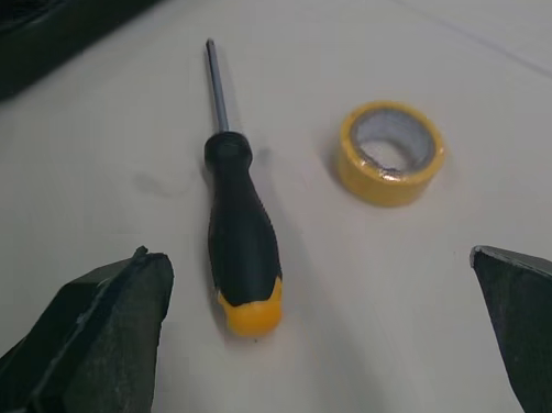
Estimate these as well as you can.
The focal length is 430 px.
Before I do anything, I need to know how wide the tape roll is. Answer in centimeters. 4.5
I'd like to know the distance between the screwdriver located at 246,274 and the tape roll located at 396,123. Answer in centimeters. 10.2
